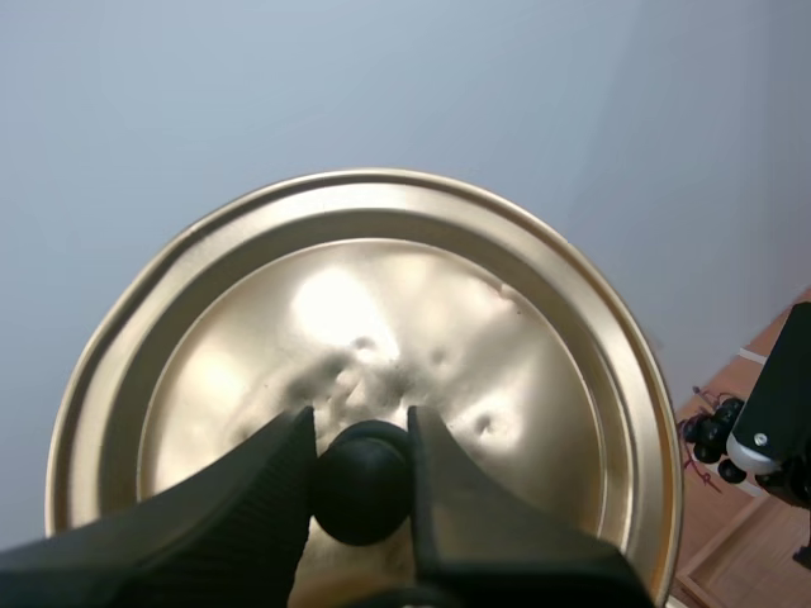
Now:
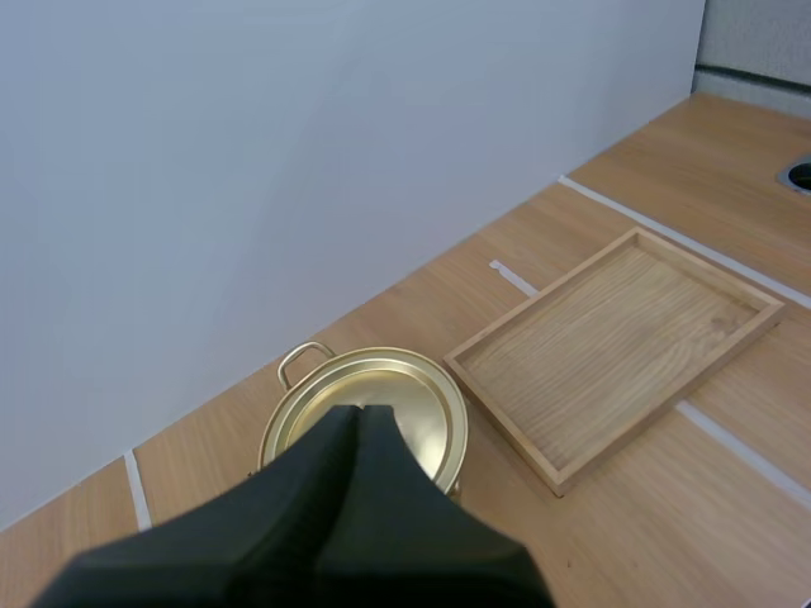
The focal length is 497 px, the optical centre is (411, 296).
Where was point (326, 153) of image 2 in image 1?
hidden
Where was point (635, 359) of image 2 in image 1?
out of view
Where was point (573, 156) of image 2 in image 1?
[736, 317]
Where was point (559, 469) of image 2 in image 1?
out of view
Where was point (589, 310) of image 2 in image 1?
out of view
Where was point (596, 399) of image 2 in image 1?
out of view
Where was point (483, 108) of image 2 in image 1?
[640, 307]
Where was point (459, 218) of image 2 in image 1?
hidden
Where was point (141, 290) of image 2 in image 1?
hidden
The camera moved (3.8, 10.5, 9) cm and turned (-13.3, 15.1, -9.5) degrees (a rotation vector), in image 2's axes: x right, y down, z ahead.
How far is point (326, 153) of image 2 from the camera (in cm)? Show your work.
In image 1: hidden, so can't triangulate
Depth ~ 45.9 cm
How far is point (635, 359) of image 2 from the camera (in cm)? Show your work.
In image 1: out of view, so can't triangulate
Depth ~ 44.2 cm
